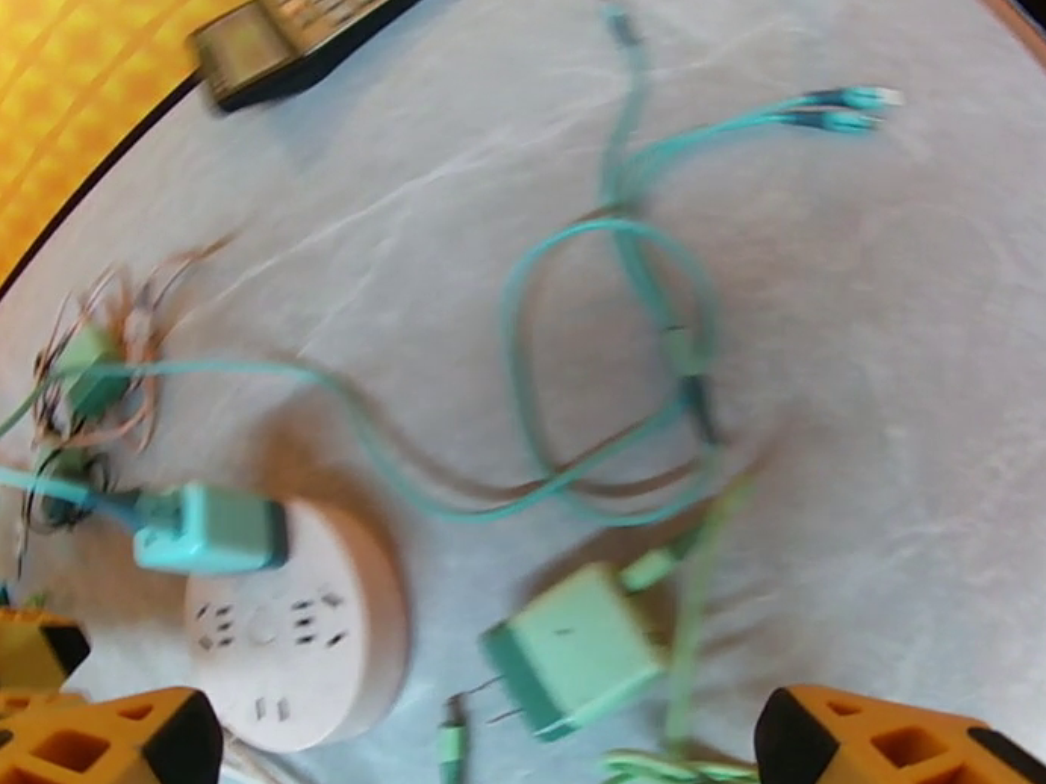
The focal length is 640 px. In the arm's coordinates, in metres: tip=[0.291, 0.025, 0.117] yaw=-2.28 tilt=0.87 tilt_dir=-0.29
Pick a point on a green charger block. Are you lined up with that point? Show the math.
Green charger block: pixel (572, 656)
Going straight down, the gripper lands at: (627, 653)
Gap right in the image ≈ -0.016 m
Gap up in the image ≈ -0.001 m
Image right, in the arm's axes = (cos(yaw), sin(yaw)) = (cos(-2.28), sin(-2.28)) = (-0.651, -0.759)
Image up, in the arm's axes = (-sin(yaw), cos(yaw)) = (0.759, -0.651)
Move = gap right · image right + gap up · image up = -0.016 · (-0.651, -0.759) + (-0.001) · (0.759, -0.651) = (0.010, 0.013) m
Target = tip + move = (0.291, 0.025) + (0.010, 0.013) = (0.301, 0.038) m
Length of the move = √(0.010² + 0.013²) = 0.016 m
Lined up (within 0.02 m)? 0.016 < 0.02, so yes
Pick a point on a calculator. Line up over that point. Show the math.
Calculator: pixel (274, 46)
Going straight down, the gripper lands at: (627, 653)
Gap right in the image ≈ -0.182 m
Gap up in the image ≈ 0.321 m
Image right, in the arm's axes = (cos(yaw), sin(yaw)) = (cos(-2.28), sin(-2.28)) = (-0.651, -0.759)
Image up, in the arm's axes = (-sin(yaw), cos(yaw)) = (0.759, -0.651)
Move = gap right · image right + gap up · image up = -0.182 · (-0.651, -0.759) + 0.321 · (0.759, -0.651) = (0.362, -0.071) m
Target = tip + move = (0.291, 0.025) + (0.362, -0.071) = (0.653, -0.046) m
Length of the move = √(0.362² + (-0.071)²) = 0.369 m
Already lined up (within 0.02 m)? 0.369 ≥ 0.02, so no
